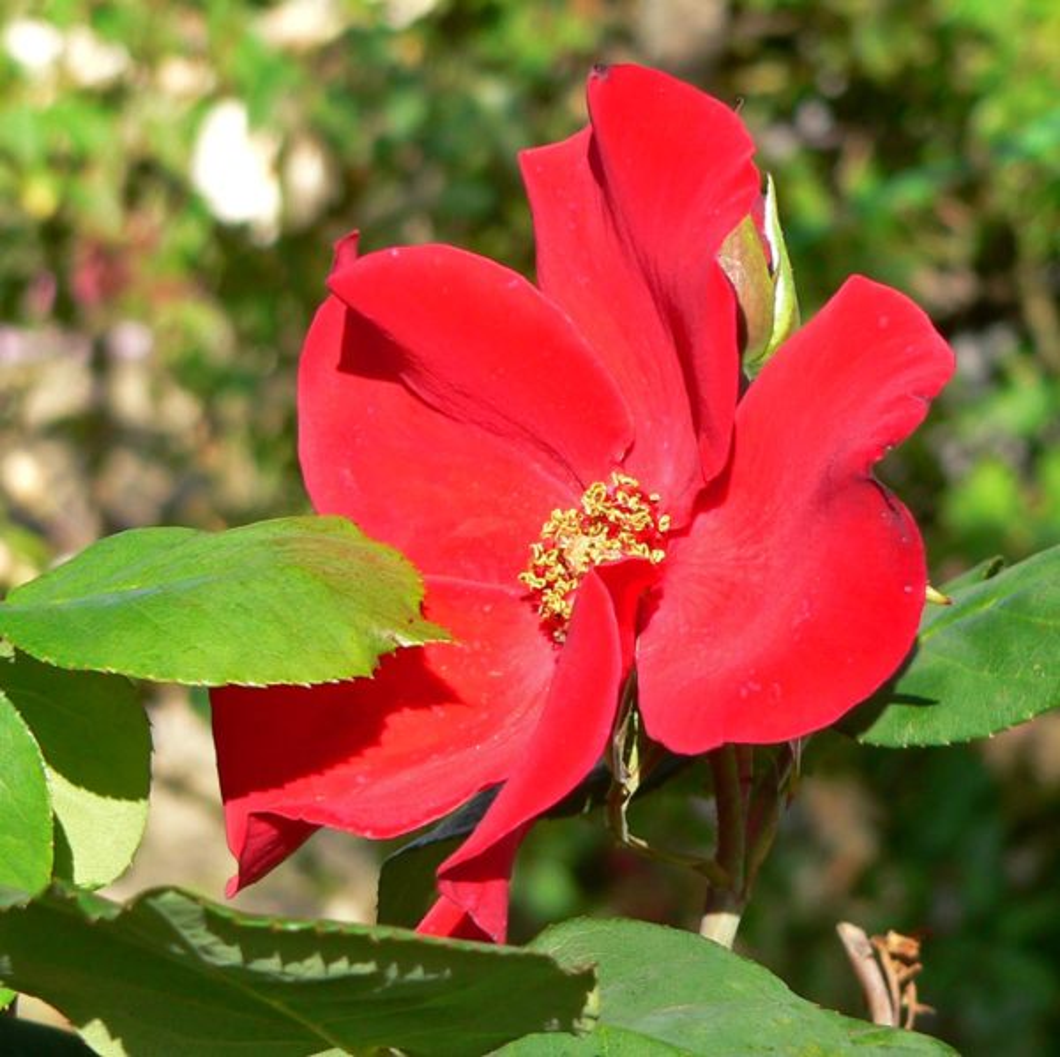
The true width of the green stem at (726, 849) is 0.3 centimetres.
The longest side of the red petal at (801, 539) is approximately 5.0 centimetres.
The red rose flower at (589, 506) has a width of 9.7 centimetres.
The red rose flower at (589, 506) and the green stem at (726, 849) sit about 4.4 centimetres from each other.
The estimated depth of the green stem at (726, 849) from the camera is 32.2 centimetres.
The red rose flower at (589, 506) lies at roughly 34.0 centimetres from the camera.
